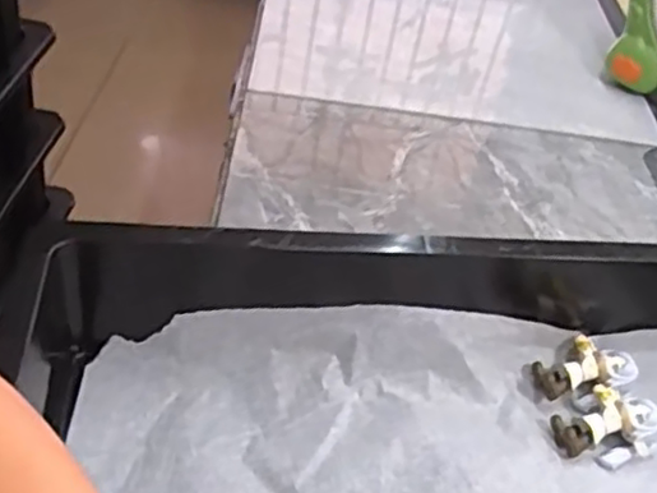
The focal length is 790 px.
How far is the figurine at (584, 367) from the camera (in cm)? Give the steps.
Edge pixels: (533, 381), (633, 359)
Real size ≈ 6.5 cm
Size in the image = √((633 − 533)² + (381 − 359)²) = 102 px
Distance = focal length × real size / size in the image = 790 × 6.5 / 102 = 50.3 cm
